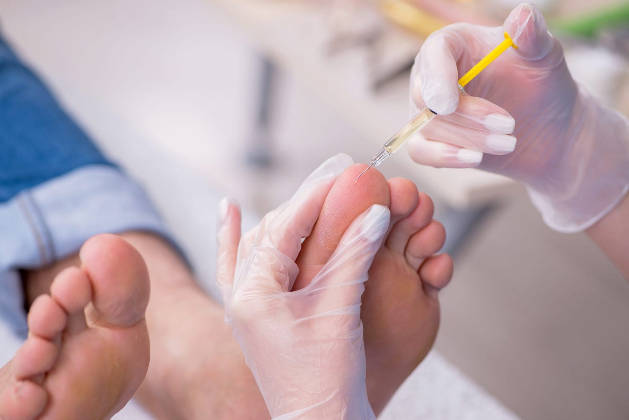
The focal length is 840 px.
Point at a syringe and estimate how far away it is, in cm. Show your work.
Pixel: (429, 114)
Endpoints: (354, 180), (510, 38)
Span in pixels = √((510 − 354)² + (180 − 38)²) = 211 px
Actual span ≈ 11.0 cm
Distance = focal length × actual span ÷ span in pixels = 840 × 11.0 ÷ 211 = 43.8 cm
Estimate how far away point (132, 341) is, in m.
0.404
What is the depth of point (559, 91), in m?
0.480
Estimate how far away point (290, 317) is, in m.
0.414
